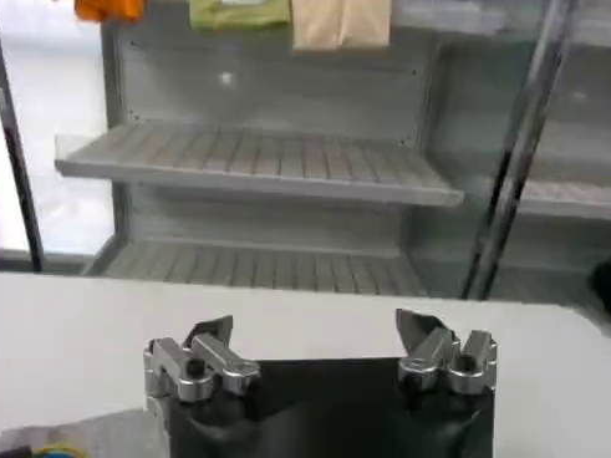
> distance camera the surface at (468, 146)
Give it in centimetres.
96.2 centimetres.
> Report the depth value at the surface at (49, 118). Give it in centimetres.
102.4 centimetres.
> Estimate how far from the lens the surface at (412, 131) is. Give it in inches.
48.7 inches.
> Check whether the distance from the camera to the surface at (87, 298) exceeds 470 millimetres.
Nope.
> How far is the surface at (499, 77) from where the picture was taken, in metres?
0.842 metres.
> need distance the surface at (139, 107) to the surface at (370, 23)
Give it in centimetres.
73.6 centimetres.
